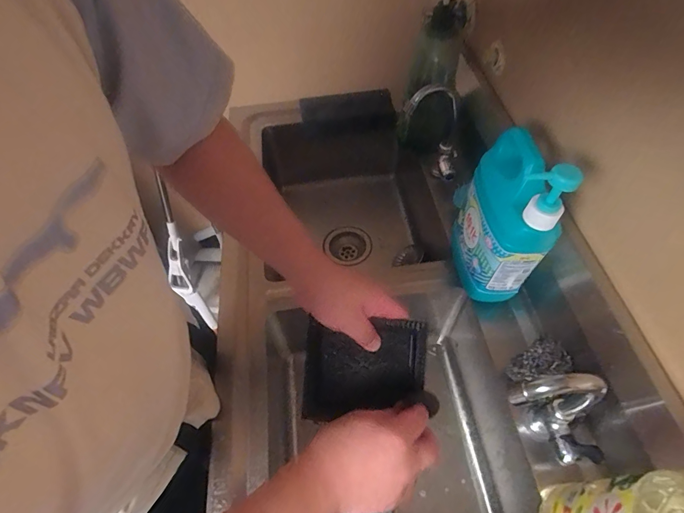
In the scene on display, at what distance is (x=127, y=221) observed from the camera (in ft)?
0.914

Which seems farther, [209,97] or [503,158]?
[503,158]

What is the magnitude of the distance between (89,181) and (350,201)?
3.065 feet

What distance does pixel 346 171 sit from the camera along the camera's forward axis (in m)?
1.248

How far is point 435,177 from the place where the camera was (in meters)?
0.852

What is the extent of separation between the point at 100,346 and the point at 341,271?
235 mm

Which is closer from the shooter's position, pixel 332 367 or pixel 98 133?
pixel 98 133

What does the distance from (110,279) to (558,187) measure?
0.441m

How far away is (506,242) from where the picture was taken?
0.492m

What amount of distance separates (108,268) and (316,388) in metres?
0.263

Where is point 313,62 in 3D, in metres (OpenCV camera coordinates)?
(-0.106, -0.732, 1.448)

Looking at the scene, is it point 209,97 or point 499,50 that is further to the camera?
point 499,50

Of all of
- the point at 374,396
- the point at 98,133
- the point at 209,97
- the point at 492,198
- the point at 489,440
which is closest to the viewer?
the point at 98,133

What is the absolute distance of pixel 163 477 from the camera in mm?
465

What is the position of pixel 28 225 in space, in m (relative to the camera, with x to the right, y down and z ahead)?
(-0.170, -0.017, 0.208)

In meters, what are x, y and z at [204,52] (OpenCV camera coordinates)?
(-0.136, -0.203, 0.382)

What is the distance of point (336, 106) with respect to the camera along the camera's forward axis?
122.0 cm

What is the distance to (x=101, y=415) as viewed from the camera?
275mm

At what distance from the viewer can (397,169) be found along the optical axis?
123.2 cm

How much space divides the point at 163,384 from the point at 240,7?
5.059ft

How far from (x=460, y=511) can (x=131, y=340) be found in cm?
60.4

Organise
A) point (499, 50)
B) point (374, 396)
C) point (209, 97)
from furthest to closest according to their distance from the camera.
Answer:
point (499, 50)
point (374, 396)
point (209, 97)

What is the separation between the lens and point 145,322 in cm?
32.0
